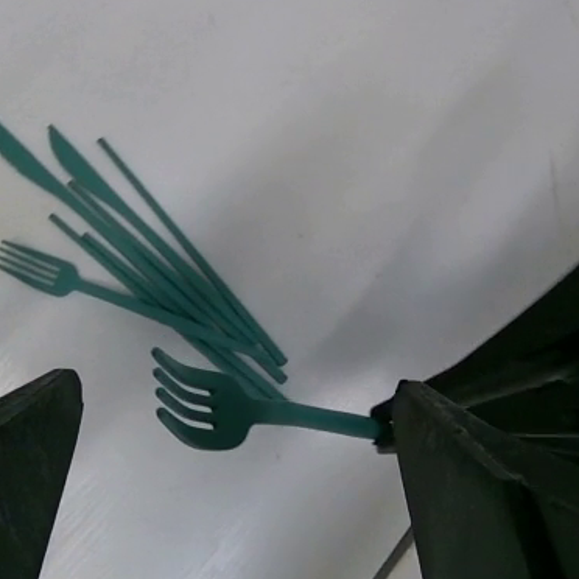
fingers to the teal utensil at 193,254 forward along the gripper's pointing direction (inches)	8
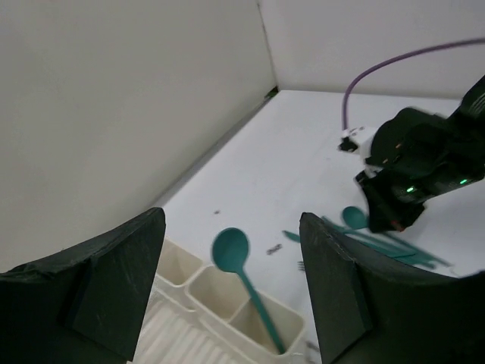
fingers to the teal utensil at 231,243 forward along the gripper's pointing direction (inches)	2
